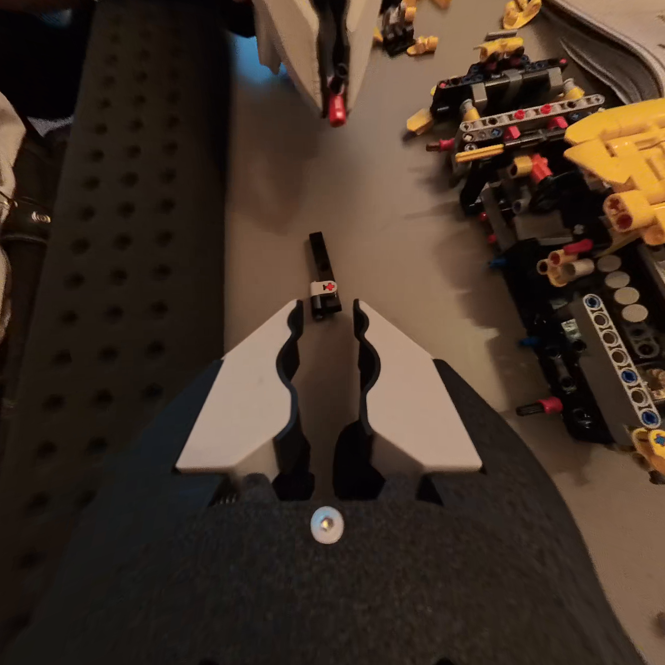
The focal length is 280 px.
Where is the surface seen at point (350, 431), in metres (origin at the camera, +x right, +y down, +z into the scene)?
(0.010, 0.052, 0.146)

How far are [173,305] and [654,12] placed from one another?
0.40m

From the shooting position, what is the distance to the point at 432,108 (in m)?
0.19

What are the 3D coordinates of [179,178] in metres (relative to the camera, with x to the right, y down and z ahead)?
(-0.092, -0.092, 0.167)

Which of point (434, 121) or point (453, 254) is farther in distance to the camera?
point (434, 121)

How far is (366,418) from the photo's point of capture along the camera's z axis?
7.4 centimetres

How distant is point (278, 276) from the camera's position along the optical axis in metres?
0.17

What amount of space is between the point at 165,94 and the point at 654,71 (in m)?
0.30

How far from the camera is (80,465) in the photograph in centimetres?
12.6

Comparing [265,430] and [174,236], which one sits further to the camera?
[174,236]

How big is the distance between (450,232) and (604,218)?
7.2 cm

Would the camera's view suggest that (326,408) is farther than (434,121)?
No

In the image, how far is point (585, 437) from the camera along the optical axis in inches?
5.21

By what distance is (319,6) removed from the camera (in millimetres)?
143

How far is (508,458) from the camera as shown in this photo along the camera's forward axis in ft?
0.21

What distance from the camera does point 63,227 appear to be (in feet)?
0.52

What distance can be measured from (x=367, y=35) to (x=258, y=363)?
0.14 m
